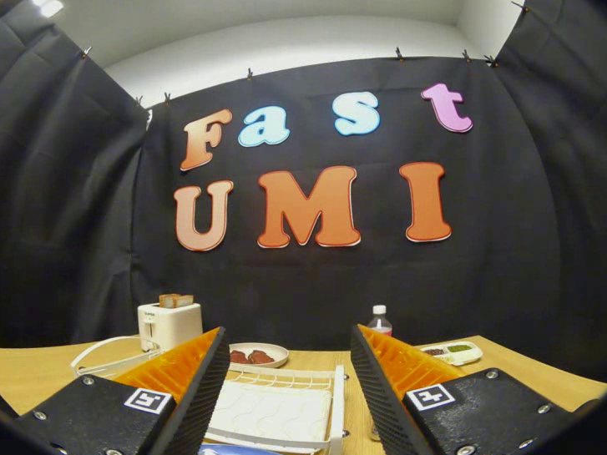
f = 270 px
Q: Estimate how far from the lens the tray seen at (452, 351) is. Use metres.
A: 0.537
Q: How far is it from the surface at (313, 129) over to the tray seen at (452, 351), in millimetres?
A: 968
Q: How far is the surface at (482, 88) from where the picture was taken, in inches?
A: 34.2
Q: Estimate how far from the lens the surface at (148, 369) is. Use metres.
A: 0.079
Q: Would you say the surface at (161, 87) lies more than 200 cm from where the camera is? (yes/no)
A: No.
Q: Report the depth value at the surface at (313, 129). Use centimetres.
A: 99.7
